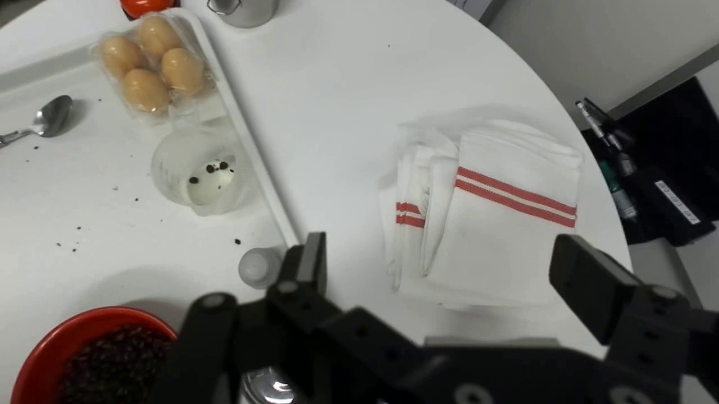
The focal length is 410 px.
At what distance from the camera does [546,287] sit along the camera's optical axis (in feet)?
1.421

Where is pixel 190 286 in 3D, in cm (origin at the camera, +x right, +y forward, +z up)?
(-18.4, 44.8, -9.2)

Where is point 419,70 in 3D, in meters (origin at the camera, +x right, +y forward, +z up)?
(0.079, 0.538, 0.172)

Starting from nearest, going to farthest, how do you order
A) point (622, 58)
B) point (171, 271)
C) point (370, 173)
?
point (171, 271) → point (370, 173) → point (622, 58)

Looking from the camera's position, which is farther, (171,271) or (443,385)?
(171,271)

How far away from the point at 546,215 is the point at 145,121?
47.1 centimetres

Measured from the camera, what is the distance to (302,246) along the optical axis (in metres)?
0.146

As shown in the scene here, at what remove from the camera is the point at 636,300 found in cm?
11.3

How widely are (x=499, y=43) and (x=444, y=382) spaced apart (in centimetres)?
57.1

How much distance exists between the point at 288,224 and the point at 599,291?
1.186ft

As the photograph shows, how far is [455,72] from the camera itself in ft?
1.781

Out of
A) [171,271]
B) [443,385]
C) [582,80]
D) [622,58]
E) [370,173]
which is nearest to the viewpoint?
[443,385]

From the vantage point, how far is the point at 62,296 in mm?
435

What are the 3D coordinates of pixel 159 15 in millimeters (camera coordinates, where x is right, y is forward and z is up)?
(-231, 477, 216)

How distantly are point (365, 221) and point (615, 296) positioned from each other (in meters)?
0.366

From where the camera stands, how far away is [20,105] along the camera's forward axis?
484 mm

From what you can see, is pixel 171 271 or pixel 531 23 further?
pixel 531 23

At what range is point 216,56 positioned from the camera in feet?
1.689

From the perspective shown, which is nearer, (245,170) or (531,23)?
(245,170)

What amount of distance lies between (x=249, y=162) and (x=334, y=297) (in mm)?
187

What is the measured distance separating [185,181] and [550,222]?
1.349 ft

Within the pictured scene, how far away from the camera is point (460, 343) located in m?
0.465

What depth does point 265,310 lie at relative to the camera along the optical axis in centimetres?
11.3
